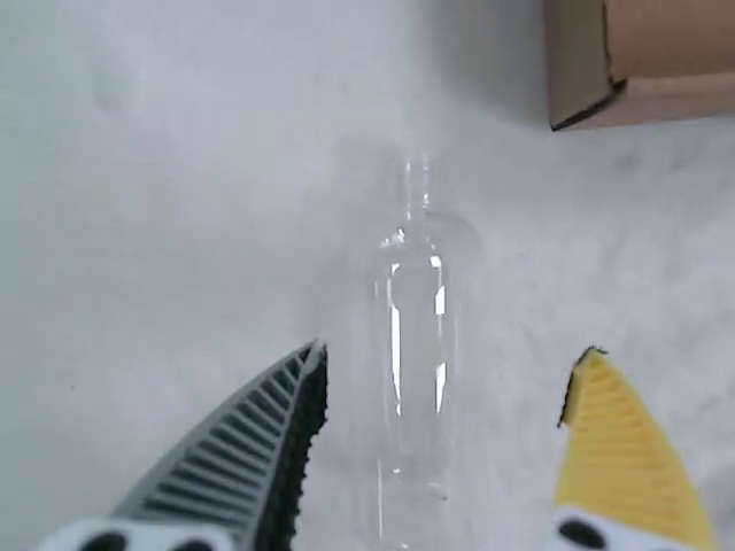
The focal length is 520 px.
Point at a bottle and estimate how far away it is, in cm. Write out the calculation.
Location: (407, 450)
Opposite edges: (353, 351), (462, 355)
Span in pixels = √((462 - 353)² + (355 - 351)²) = 109 px
Physical span ≈ 3.7 cm
Depth = focal length · physical span / span in pixels = 520 · 3.7 / 109 = 17.7 cm
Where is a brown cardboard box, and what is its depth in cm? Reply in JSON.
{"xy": [628, 60], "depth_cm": 16.0}
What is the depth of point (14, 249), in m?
0.193
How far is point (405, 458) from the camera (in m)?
0.182
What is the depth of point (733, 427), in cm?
17.0
